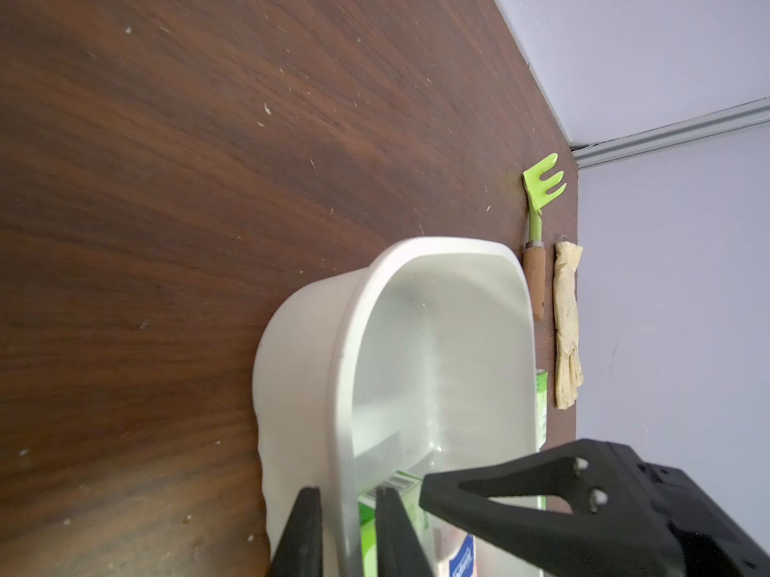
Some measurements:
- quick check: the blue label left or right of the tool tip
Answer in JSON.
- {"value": "right"}
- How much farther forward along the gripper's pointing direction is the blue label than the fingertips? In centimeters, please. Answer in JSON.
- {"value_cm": 5.0}
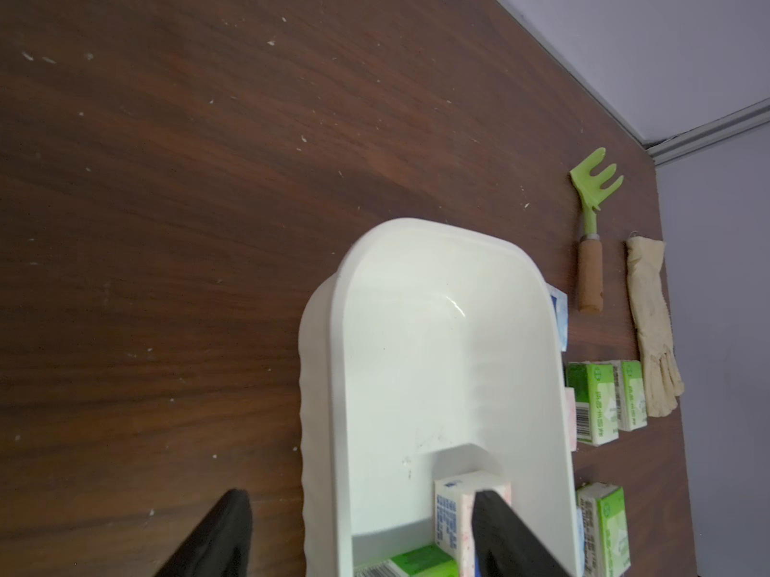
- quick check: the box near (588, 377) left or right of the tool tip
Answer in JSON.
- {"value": "right"}
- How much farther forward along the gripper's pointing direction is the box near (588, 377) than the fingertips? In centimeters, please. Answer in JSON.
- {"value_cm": 19.3}
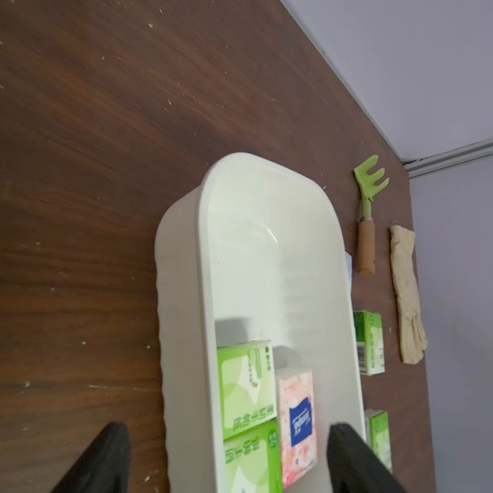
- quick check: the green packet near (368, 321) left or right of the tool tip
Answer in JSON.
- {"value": "right"}
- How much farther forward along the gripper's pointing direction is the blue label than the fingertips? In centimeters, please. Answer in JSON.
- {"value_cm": 10.2}
